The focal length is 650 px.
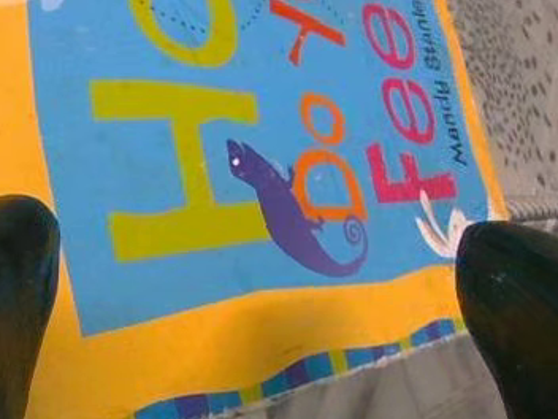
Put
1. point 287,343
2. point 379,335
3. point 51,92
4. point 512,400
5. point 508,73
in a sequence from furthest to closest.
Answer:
point 508,73 > point 379,335 > point 287,343 > point 51,92 > point 512,400

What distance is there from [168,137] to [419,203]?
90 mm

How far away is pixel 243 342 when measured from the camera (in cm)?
13.3

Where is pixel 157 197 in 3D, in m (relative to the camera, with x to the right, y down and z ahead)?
(-0.024, -0.002, 0.126)

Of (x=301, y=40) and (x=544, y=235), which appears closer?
(x=544, y=235)

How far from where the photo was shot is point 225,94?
146 millimetres

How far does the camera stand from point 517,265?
90mm

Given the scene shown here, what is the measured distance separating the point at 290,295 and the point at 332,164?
4.0 cm

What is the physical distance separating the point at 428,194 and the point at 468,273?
98mm

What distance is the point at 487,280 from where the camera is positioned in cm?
9.8

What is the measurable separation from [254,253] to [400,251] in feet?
0.182

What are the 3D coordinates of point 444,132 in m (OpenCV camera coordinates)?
(0.054, -0.025, 0.217)

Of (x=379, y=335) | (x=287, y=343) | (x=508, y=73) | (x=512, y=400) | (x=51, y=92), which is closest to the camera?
(x=512, y=400)

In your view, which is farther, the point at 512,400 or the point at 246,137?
the point at 246,137

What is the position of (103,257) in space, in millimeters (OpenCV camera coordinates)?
(-32, 9, 114)

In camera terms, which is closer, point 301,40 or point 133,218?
point 133,218

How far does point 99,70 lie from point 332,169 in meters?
0.068

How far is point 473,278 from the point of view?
0.337 ft

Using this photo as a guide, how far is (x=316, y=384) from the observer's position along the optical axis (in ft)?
0.474

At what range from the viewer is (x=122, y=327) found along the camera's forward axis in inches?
4.49

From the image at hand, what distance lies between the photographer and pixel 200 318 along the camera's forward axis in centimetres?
12.6

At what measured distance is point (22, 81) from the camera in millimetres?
110

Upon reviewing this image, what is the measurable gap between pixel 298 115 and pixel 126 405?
0.083 meters
